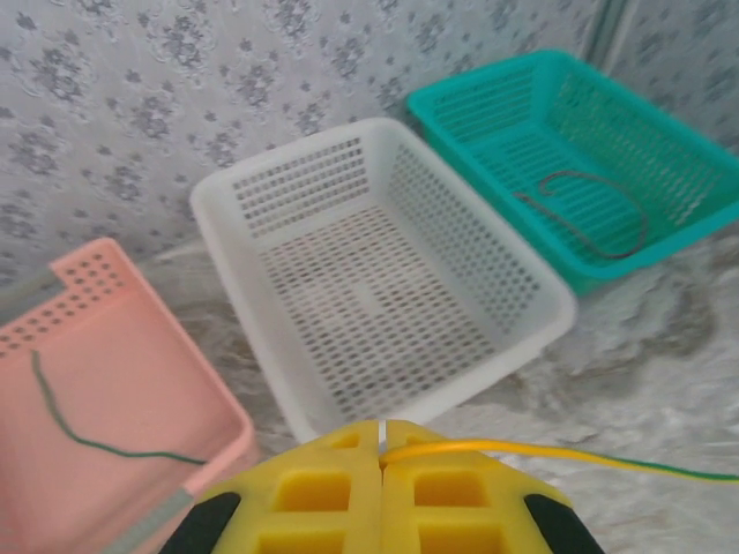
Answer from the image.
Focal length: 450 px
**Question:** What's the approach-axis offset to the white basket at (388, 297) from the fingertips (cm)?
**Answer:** The white basket at (388, 297) is 39.0 centimeters ahead.

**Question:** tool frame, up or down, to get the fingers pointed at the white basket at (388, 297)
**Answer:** Move the gripper down.

